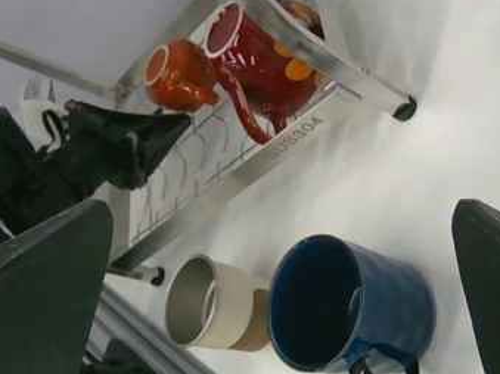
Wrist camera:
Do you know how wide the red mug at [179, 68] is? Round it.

6cm

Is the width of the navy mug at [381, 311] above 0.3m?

no

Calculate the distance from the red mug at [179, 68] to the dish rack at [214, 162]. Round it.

22cm

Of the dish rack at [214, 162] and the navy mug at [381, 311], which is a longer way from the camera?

the dish rack

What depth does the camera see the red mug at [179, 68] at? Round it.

49cm

